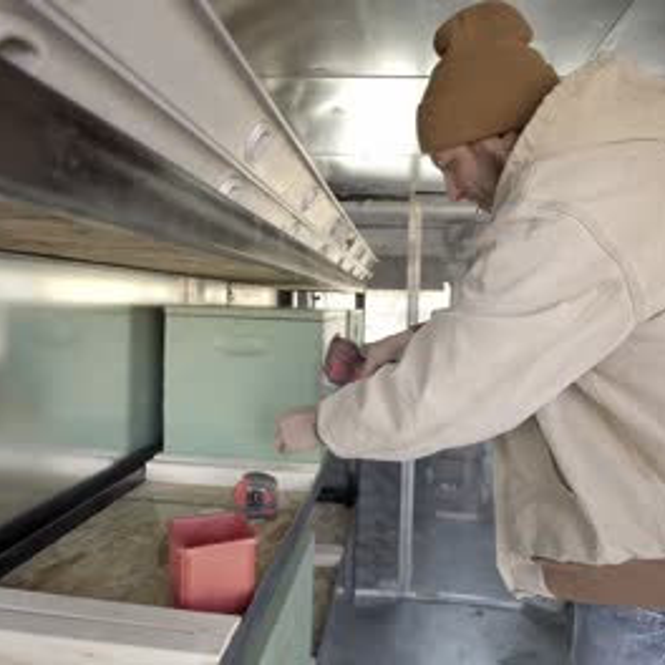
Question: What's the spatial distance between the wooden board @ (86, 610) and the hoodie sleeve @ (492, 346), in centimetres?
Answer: around 70 cm

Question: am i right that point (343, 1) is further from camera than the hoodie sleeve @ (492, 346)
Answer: yes

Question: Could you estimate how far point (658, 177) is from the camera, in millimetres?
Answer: around 1080 mm

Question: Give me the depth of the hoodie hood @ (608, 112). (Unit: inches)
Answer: around 43 in

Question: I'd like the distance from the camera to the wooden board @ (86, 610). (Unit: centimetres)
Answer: around 106 cm

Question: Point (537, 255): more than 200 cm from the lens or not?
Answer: no

